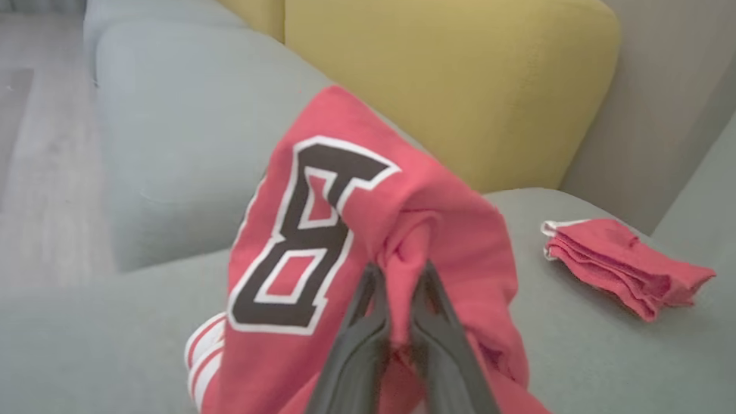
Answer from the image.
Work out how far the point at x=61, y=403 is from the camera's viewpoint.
Its depth is about 23.3 cm.
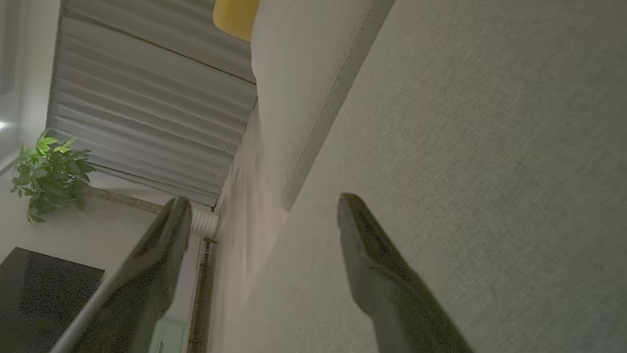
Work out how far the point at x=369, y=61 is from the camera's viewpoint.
Its depth is about 40.6 cm.
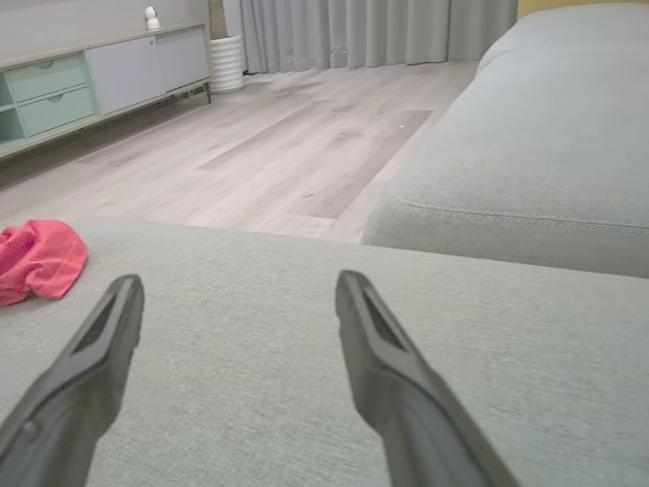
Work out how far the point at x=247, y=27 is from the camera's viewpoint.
Its depth is about 396.7 cm.
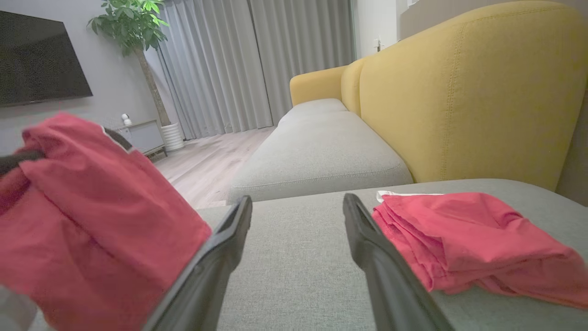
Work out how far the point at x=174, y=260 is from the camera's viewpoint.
Its depth is about 24.0 cm.
